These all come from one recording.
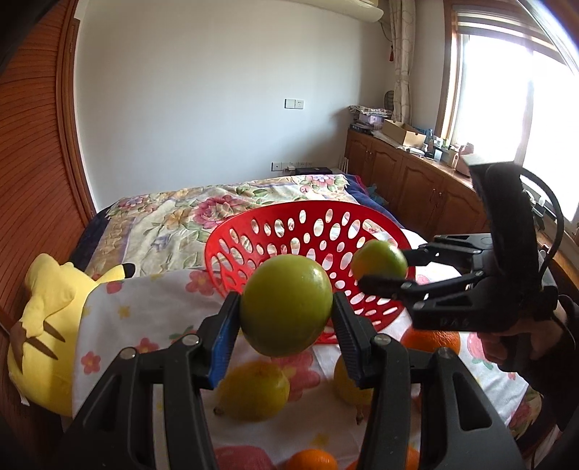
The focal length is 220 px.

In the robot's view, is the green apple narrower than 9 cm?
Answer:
Yes
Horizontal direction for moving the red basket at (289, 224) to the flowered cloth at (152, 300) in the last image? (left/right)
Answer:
left
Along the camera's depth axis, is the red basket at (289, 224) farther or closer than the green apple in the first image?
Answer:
farther
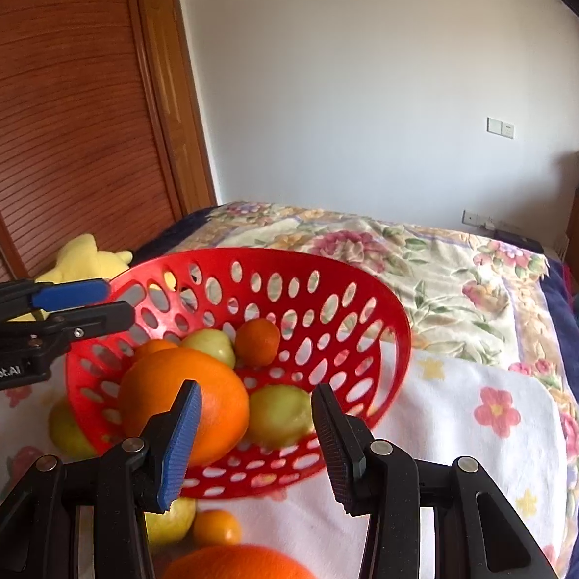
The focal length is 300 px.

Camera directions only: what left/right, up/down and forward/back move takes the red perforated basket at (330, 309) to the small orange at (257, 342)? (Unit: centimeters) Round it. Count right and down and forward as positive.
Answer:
[-6, 3, 1]
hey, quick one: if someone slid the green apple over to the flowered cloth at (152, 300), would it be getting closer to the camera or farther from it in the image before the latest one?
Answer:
farther
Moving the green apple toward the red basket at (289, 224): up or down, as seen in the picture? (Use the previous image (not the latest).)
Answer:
up
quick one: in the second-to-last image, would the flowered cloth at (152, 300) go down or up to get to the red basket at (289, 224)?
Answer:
up
